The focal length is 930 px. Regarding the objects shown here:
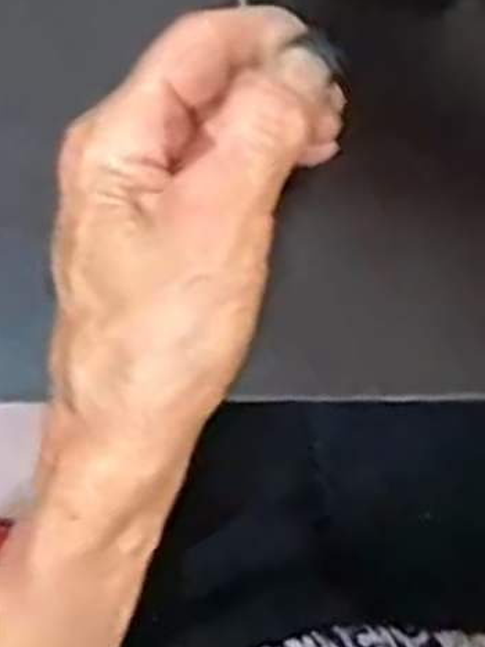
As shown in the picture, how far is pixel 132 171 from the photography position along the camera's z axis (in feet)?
0.76

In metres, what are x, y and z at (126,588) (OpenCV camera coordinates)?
(-0.033, 0.071, 0.269)

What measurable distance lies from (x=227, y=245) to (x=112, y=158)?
1.47 inches

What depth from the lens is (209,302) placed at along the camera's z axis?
227mm

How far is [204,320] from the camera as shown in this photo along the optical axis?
8.96 inches

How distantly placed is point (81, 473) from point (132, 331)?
0.131ft

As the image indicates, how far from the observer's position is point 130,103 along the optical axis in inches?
9.29

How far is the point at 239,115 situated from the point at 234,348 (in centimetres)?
5.8

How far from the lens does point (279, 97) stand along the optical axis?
0.23 metres

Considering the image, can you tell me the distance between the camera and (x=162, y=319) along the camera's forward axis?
0.23 meters

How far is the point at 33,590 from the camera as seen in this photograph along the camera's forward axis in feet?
0.82

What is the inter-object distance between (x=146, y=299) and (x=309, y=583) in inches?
11.91

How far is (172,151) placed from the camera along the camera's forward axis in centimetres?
24.2

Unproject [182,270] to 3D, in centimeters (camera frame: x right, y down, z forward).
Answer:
(-1.5, -1.3, 22.5)

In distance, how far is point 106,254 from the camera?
0.753 feet

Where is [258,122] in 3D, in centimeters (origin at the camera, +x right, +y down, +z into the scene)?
(0.4, -5.0, 22.8)
